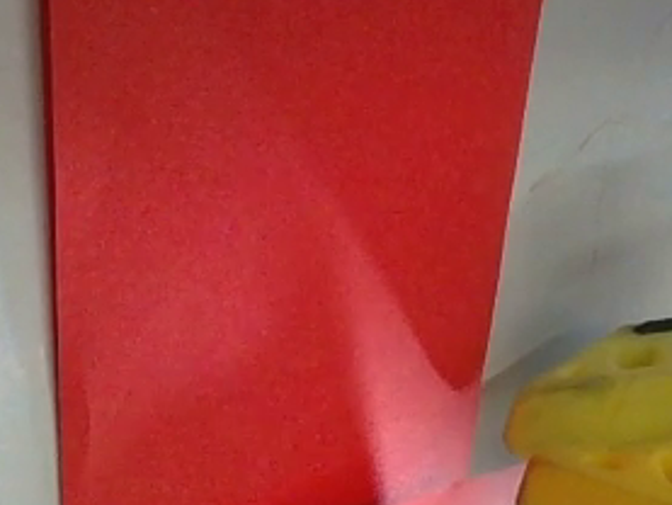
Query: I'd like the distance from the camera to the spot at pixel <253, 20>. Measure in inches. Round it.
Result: The camera is 5 in from the spot at pixel <253, 20>.
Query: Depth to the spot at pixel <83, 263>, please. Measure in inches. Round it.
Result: Maybe 5 in.
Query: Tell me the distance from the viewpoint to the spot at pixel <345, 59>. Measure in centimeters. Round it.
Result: The camera is 15 cm from the spot at pixel <345, 59>.
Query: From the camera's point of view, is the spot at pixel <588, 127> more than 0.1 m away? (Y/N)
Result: Y
